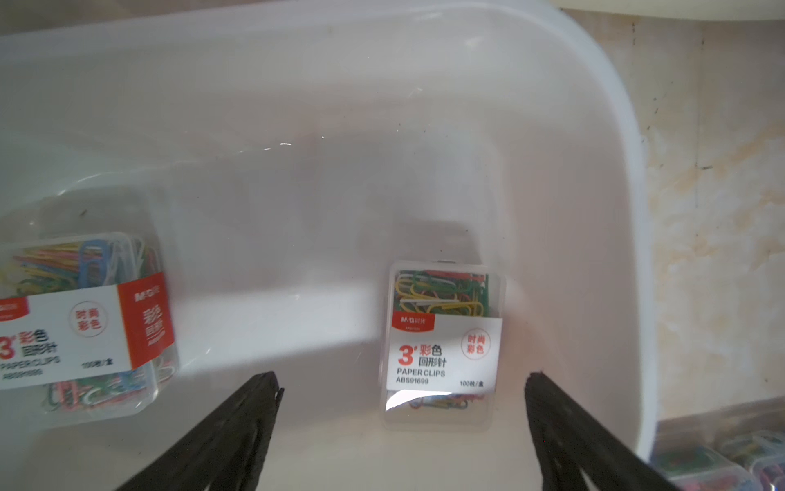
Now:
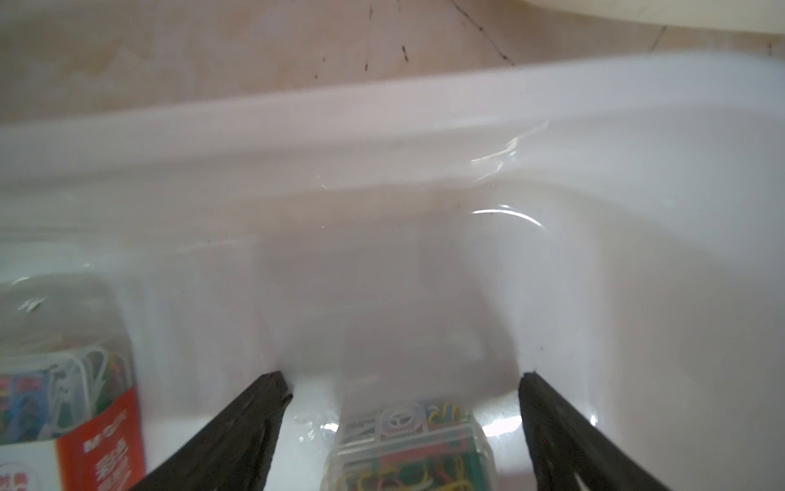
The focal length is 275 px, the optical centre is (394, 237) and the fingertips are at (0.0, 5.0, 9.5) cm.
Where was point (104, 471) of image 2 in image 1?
[148, 319]
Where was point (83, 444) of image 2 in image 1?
[134, 295]
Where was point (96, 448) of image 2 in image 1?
[143, 301]
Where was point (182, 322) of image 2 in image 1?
[199, 223]
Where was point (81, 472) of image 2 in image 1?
[134, 314]
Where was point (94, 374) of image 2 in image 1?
[136, 252]
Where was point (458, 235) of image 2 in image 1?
[403, 146]
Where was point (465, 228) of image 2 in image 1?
[409, 141]
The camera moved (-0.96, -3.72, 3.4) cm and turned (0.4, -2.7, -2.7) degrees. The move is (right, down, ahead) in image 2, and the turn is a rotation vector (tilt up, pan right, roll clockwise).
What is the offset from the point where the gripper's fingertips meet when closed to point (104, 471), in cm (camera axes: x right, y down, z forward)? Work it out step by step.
Same point in image 1: (148, 319)
Lens distortion: small
Corrected for the turn = (148, 319) rotated by (-0.4, 2.7, 2.7) degrees = (167, 307)
Parallax in y = 307 − 471 = -164 px
Pixels from centre = 307 − 237 = 70 px
Depth = (focal length × move down − pixels from centre × move ahead) / parallax = (275 × (-3.72) − 70 × 3.4) / (-164) = (-1023 − 238) / (-164) = -1261 / (-164) = 7.7 cm
Right of the camera ≈ -8.1 cm
Down from the camera ≈ 6.2 cm
From the fingertips = (right, down, depth) − fingertips = (-8.1, 6.2, 7.7) − (0.0, 5.0, 9.5) = (-8.1, 1.2, -1.8) cm
Is that point where the fingertips would close? no
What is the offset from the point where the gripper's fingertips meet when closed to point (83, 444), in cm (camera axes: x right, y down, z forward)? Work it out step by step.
Same point in image 1: (134, 295)
Lens distortion: small
Corrected for the turn = (134, 295) rotated by (-0.4, 2.7, 2.7) degrees = (155, 283)
Parallax in y = 283 − 444 = -161 px
Pixels from centre = 283 − 237 = 46 px
Depth = (focal length × move down − pixels from centre × move ahead) / parallax = (275 × (-3.72) − 46 × 3.4) / (-161) = (-1023 − 156.4) / (-161) = -1179.4 / (-161) = 7.3 cm
Right of the camera ≈ -8.3 cm
Down from the camera ≈ 5.2 cm
From the fingertips = (right, down, depth) − fingertips = (-8.3, 5.2, 7.3) − (0.0, 5.0, 9.5) = (-8.3, 0.2, -2.2) cm
Is that point where the fingertips would close? no
